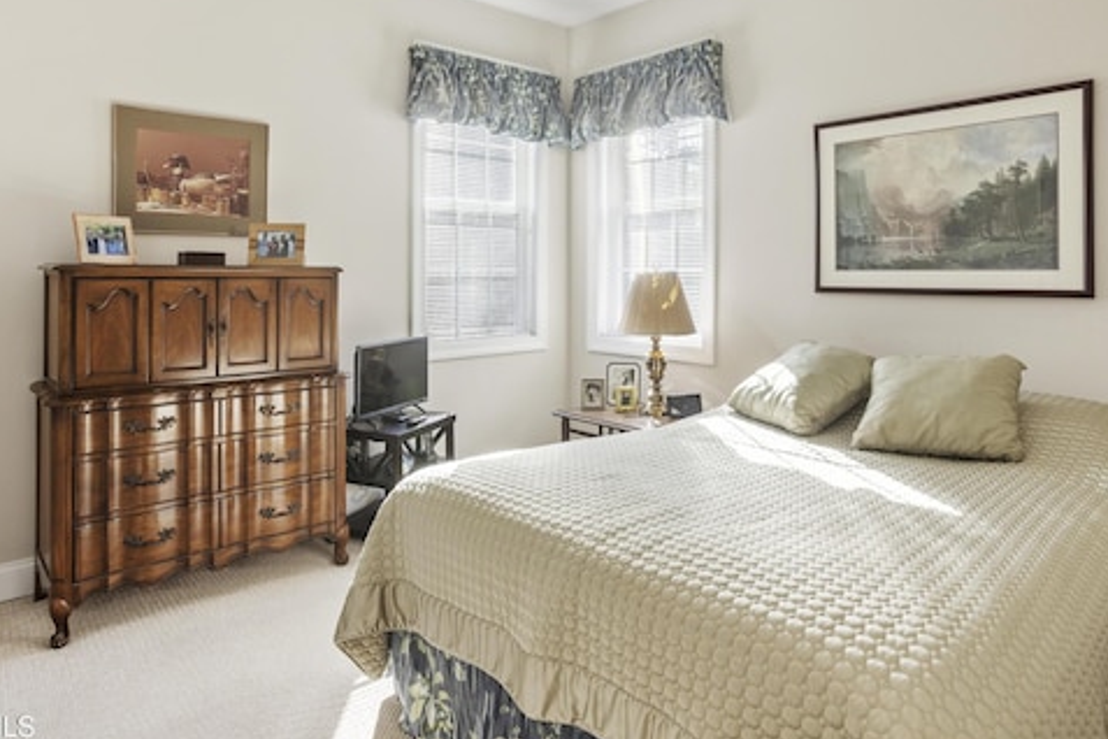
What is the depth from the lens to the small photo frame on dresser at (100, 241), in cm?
283.4
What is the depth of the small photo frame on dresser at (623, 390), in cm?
396.1
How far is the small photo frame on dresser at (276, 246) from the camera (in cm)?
326.8
